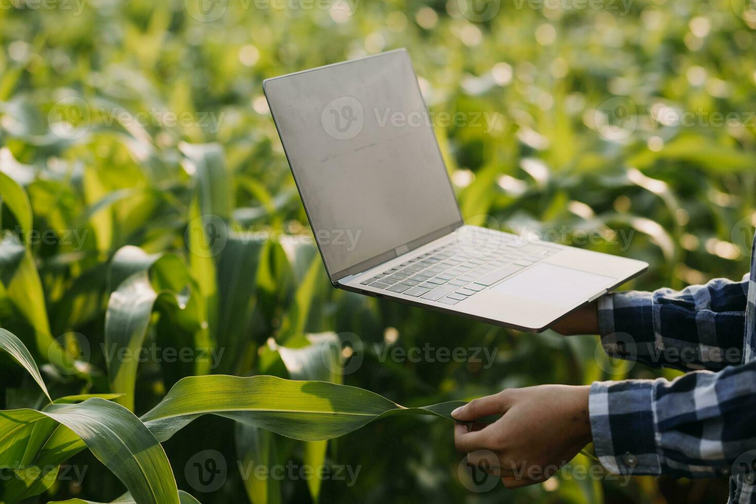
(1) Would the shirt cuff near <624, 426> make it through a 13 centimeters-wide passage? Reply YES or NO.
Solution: YES
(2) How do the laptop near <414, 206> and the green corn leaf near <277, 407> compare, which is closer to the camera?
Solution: the green corn leaf
